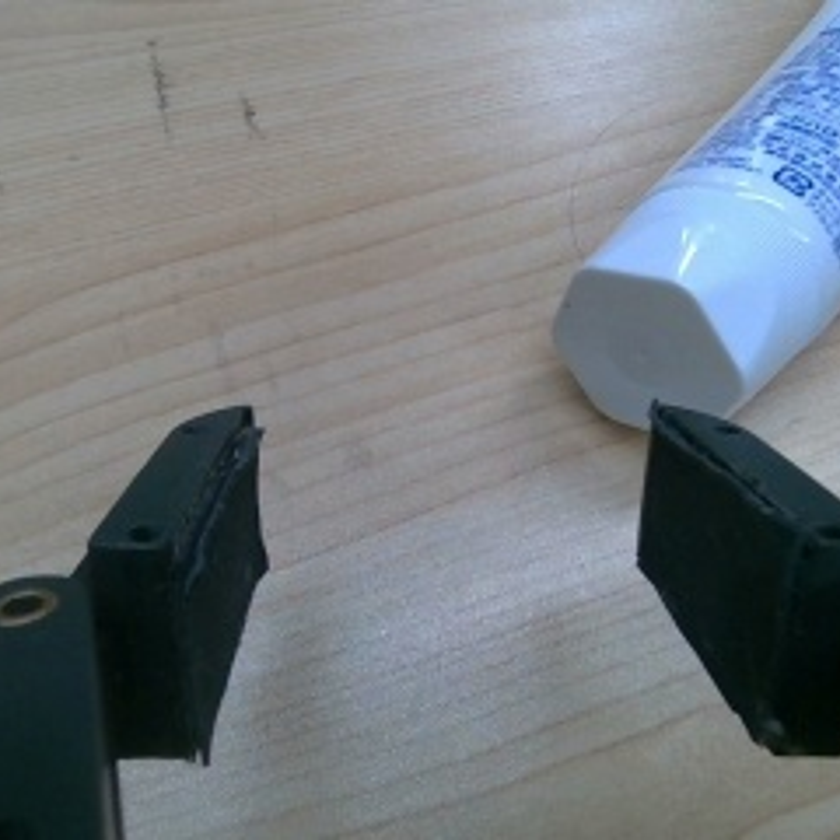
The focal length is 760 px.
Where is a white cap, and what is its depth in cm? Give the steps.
Pixel: (701, 295)
Edges: (595, 403), (786, 212)
Size in pixels = sqrt((786 - 595)^2 + (403 - 212)^2) = 270 px
Real size: about 4.4 cm
Depth = focal length * real size / size in pixels = 760 * 4.4 / 270 = 12.4 cm
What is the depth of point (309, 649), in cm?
13.0
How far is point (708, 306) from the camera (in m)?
0.116
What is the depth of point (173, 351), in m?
0.161
